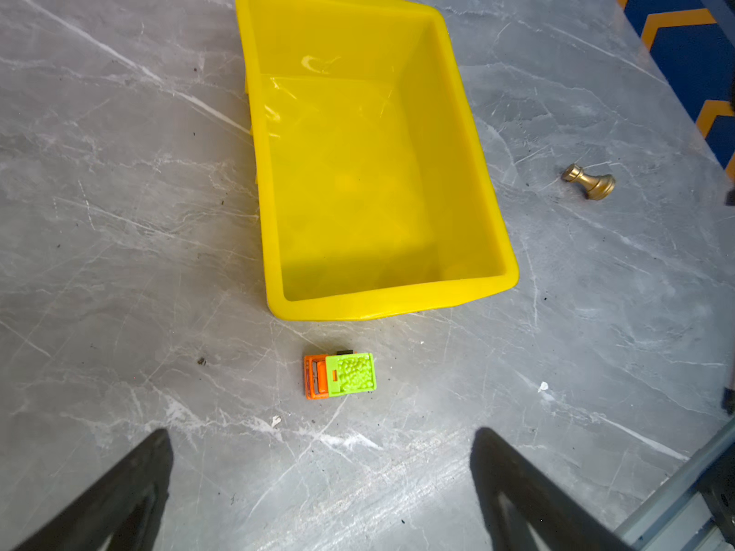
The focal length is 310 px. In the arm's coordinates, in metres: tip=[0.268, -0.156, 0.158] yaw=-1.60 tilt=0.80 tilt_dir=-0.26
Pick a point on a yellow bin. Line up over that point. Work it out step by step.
Yellow bin: at (390, 310)
Going straight down, the gripper lands at: (278, 405)
Offset right in the picture ≈ 0.059 m
Offset up in the picture ≈ 0.056 m
Picture right, in the arm's axes = (cos(yaw), sin(yaw)) = (cos(-1.60), sin(-1.60)) = (-0.029, -1.000)
Picture up, in the arm's axes = (-sin(yaw), cos(yaw)) = (1.000, -0.029)
Move = offset right × picture right + offset up × picture up = 0.059 × (-0.029, -1.000) + 0.056 × (1.000, -0.029) = (0.054, -0.061) m
Target = tip + move = (0.268, -0.156) + (0.054, -0.061) = (0.322, -0.217) m
Distance to move = √(0.054² + (-0.061)²) = 0.081 m
Lined up already (within 0.02 m)? 0.081 ≥ 0.02, so no
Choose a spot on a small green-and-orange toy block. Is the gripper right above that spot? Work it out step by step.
Small green-and-orange toy block: at (340, 375)
Going straight down, the gripper lands at: (278, 405)
Offset right in the picture ≈ 0.040 m
Offset up in the picture ≈ 0.020 m
Picture right, in the arm's axes = (cos(yaw), sin(yaw)) = (cos(-1.60), sin(-1.60)) = (-0.029, -1.000)
Picture up, in the arm's axes = (-sin(yaw), cos(yaw)) = (1.000, -0.029)
Move = offset right × picture right + offset up × picture up = 0.040 × (-0.029, -1.000) + 0.020 × (1.000, -0.029) = (0.019, -0.041) m
Target = tip + move = (0.268, -0.156) + (0.019, -0.041) = (0.287, -0.197) m
Distance to move = √(0.019² + (-0.041)²) = 0.045 m
Lined up (within 0.02 m)? 0.045 ≥ 0.02, so no
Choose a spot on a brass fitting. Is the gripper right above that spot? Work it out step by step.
Brass fitting: at (590, 181)
Going straight down, the gripper lands at: (278, 405)
Offset right in the picture ≈ 0.346 m
Offset up in the picture ≈ 0.217 m
Picture right, in the arm's axes = (cos(yaw), sin(yaw)) = (cos(-1.60), sin(-1.60)) = (-0.029, -1.000)
Picture up, in the arm's axes = (-sin(yaw), cos(yaw)) = (1.000, -0.029)
Move = offset right × picture right + offset up × picture up = 0.346 × (-0.029, -1.000) + 0.217 × (1.000, -0.029) = (0.207, -0.352) m
Target = tip + move = (0.268, -0.156) + (0.207, -0.352) = (0.475, -0.508) m
Distance to move = √(0.207² + (-0.352)²) = 0.408 m
Lined up (within 0.02 m)? 0.408 ≥ 0.02, so no
